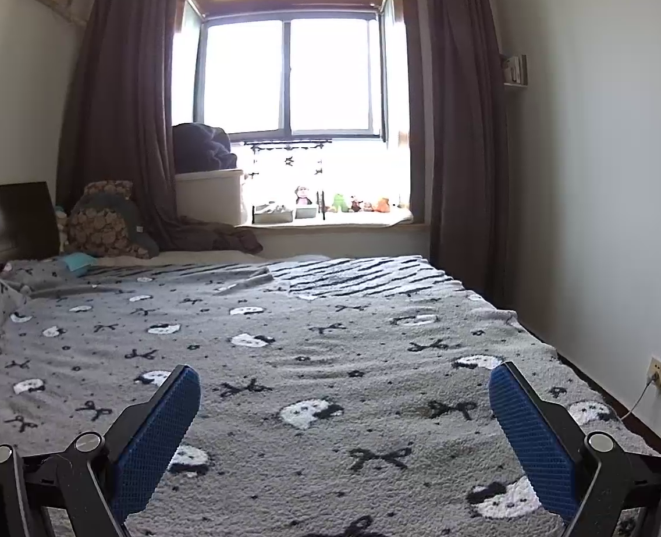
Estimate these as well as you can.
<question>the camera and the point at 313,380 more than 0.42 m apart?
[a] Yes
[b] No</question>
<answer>a</answer>
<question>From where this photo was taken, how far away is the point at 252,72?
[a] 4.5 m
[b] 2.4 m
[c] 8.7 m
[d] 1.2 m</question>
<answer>b</answer>
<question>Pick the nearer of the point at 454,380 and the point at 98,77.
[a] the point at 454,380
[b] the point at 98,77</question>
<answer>a</answer>
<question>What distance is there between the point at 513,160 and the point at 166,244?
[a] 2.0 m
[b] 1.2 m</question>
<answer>a</answer>
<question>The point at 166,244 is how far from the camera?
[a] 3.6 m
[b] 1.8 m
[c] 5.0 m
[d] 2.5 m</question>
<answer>b</answer>
